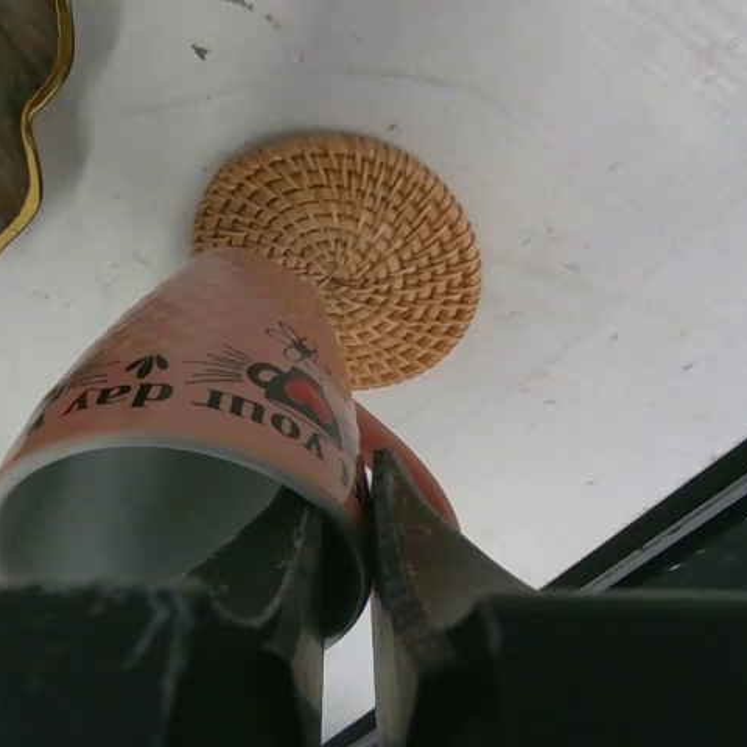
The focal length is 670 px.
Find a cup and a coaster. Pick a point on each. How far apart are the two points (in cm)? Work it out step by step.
Cup: pixel (198, 419), depth ≈ 10.4 cm
Coaster: pixel (326, 201), depth ≈ 21.9 cm
Offset in the image plane ≈ 6.6 cm
Depth offset = 21.9 - 10.4 = 11.5 cm
Straight-line distance = sqrt(offset in the image plane^2 + depth offset^2) = sqrt(6.6^2 + 11.5^2) = 13.3 cm
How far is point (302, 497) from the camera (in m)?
0.106
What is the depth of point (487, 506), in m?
0.299
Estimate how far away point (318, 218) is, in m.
0.223
